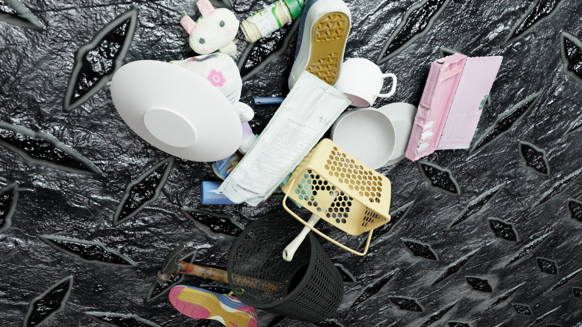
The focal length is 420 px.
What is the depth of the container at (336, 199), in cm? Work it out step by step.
Opposite edges: (284, 259), (389, 180)
Real size parallel to the image plane ≈ 24.7 cm
Apparent size = sqrt((389 - 284)^2 + (259 - 180)^2) = 131 px
Distance from the camera = focal length * real size / apparent size = 420 * 24.7 / 131 = 79.2 cm
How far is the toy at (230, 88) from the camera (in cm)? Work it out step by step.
Opposite edges: (172, 60), (245, 153)
Real size parallel to the image plane ≈ 20.4 cm
Apparent size = sqrt((245 - 172)^2 + (153 - 60)^2) = 118 px
Distance from the camera = focal length * real size / apparent size = 420 * 20.4 / 118 = 72.6 cm
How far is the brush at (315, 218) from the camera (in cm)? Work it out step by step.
Opposite edges: (282, 251), (367, 251)
Real size parallel to the image plane ≈ 18.2 cm
Apparent size = 367 - 282 = 85 px
Distance from the camera = focal length * real size / apparent size = 420 * 18.2 / 85 = 89.9 cm
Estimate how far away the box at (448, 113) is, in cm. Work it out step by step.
Opposite edges: (457, 53), (421, 157)
Real size parallel to the image plane ≈ 23.6 cm
Apparent size = sqrt((457 - 421)^2 + (157 - 53)^2) = 110 px
Distance from the camera = focal length * real size / apparent size = 420 * 23.6 / 110 = 90.1 cm
